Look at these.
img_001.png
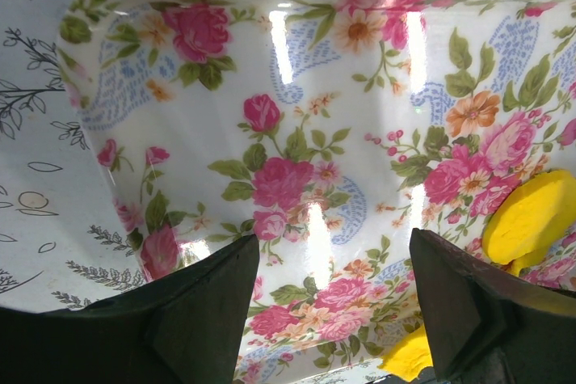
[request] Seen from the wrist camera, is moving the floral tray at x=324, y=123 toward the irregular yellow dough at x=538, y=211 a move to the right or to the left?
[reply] Right
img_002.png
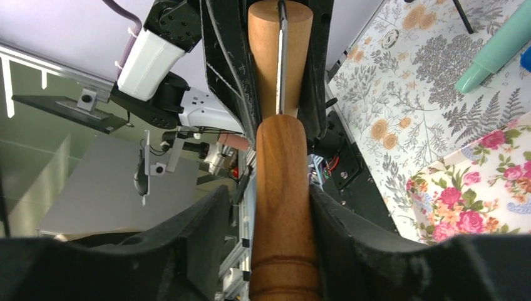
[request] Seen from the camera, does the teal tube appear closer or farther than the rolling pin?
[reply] Farther
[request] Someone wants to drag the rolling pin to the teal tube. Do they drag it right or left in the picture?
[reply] Right
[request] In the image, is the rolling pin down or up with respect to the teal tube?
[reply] Down
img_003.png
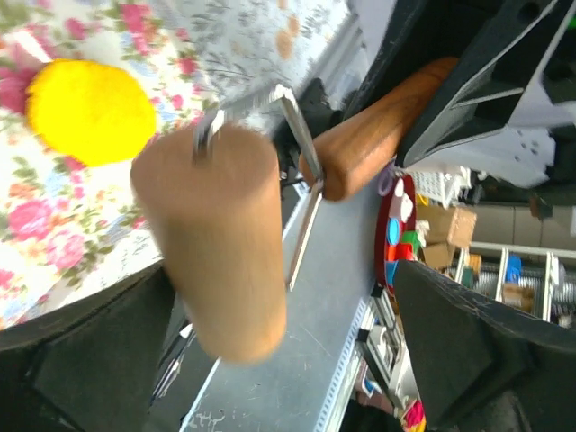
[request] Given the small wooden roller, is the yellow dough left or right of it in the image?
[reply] Left
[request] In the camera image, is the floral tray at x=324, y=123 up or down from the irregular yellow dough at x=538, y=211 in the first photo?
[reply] Up
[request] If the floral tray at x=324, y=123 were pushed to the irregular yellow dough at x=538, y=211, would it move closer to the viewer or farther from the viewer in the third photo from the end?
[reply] Farther
